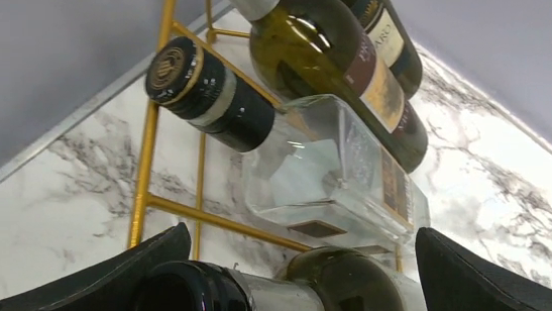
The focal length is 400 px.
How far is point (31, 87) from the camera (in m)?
0.33
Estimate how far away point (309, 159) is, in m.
0.21
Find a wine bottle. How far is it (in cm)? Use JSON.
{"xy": [311, 47], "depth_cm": 23.6}
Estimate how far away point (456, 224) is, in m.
0.42
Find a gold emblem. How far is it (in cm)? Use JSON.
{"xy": [166, 71], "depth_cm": 15.1}
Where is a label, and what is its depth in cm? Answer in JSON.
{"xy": [369, 76], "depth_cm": 26.5}
